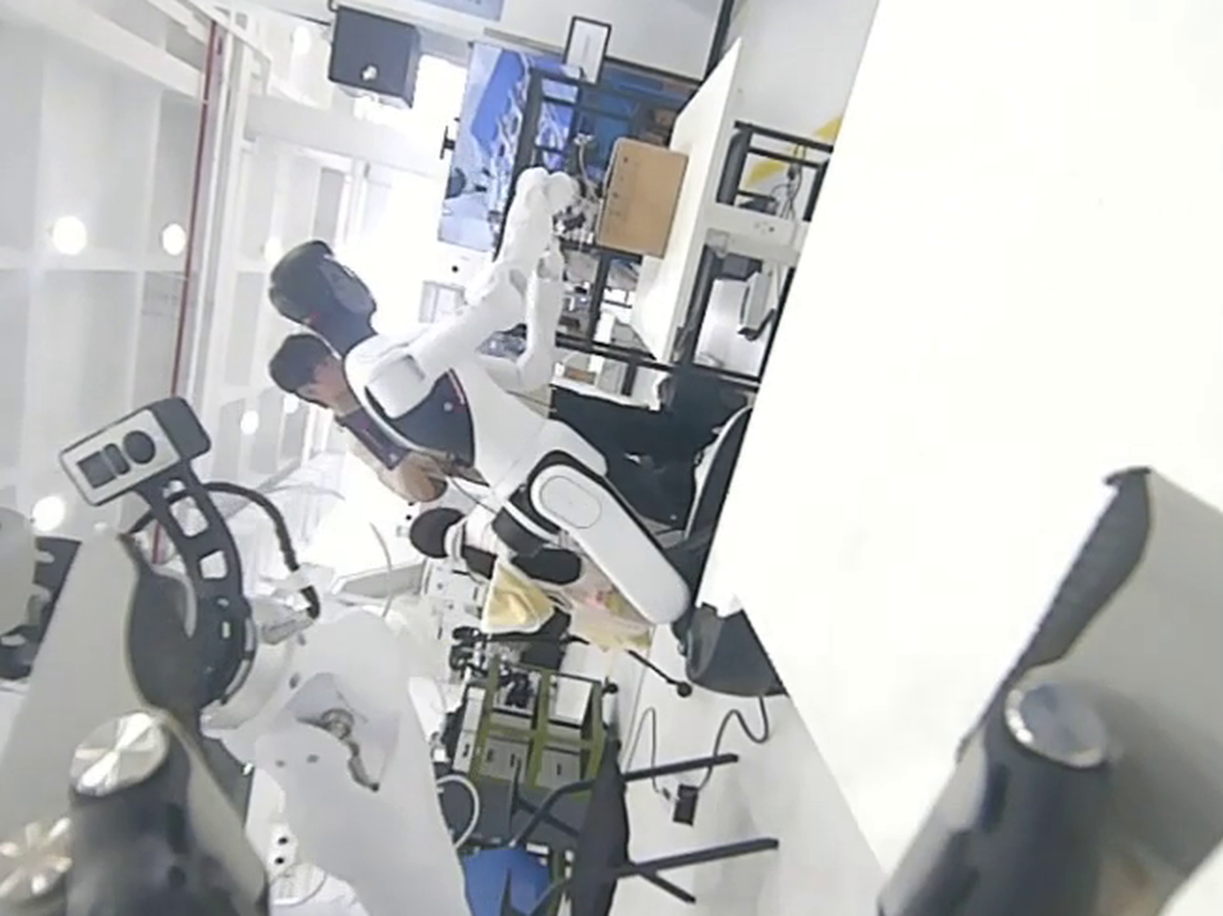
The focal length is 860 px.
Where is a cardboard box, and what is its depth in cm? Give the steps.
Pixel: (640, 192)
Edge pixels: (629, 252), (653, 145)
Size in pixels = √((653 − 629)² + (252 − 145)²) = 110 px
True size ≈ 22.5 cm
Depth = focal length × true size / size in pixels = 860 × 22.5 / 110 = 175.9 cm
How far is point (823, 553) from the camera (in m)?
0.497
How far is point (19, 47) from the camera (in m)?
3.838
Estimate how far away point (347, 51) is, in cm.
476.3
